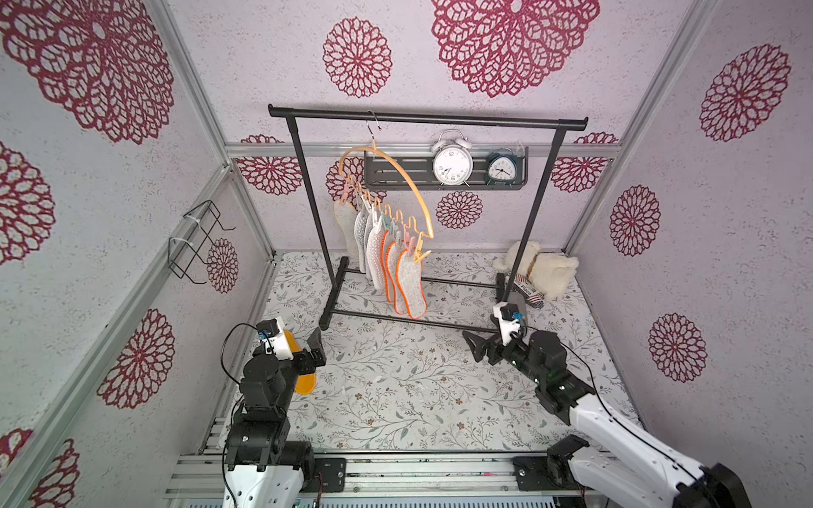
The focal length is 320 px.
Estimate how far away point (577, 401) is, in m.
0.574
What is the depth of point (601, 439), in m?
0.537
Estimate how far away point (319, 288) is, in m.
1.127
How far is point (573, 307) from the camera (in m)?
1.077
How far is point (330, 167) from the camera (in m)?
1.006
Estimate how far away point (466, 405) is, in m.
0.866
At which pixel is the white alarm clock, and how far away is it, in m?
(452, 165), 0.887 m
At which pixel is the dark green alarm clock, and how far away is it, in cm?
(502, 168), 91.7 cm
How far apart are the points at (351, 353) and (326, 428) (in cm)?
21.9
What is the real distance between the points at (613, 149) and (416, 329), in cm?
81.6
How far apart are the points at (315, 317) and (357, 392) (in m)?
0.302
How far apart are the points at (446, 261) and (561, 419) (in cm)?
71.3
